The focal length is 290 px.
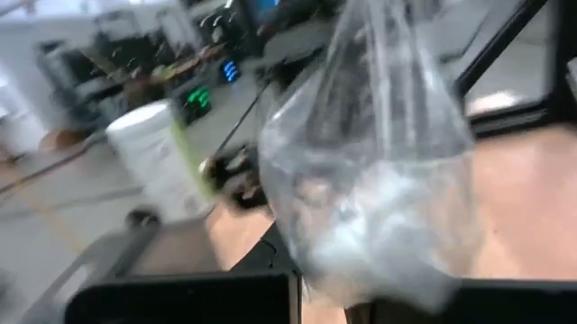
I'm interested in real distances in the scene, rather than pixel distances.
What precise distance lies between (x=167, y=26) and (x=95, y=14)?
3.131 feet

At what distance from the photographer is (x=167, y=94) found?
450.0 centimetres

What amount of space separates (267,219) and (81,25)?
5.11 meters

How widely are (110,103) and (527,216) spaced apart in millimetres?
5025

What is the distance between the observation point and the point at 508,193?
1.240 ft

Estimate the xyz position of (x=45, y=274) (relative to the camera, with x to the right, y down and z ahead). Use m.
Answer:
(-1.812, 0.813, 2.135)

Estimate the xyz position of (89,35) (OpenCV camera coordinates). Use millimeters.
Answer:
(-2904, -1874, 4173)

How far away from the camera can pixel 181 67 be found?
461.3cm

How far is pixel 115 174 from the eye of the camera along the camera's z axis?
3624 millimetres

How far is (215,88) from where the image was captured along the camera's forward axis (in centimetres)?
516.4

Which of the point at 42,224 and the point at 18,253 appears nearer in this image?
the point at 18,253

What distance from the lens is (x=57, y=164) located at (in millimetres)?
4706

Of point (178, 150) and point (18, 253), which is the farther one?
point (18, 253)

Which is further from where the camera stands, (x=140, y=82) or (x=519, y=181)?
(x=140, y=82)

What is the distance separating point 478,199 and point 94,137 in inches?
213.98

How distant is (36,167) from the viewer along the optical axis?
4.71 metres

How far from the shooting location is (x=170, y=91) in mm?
4540

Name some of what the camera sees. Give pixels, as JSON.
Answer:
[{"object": "clear-wrapped packet", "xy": [379, 180]}]
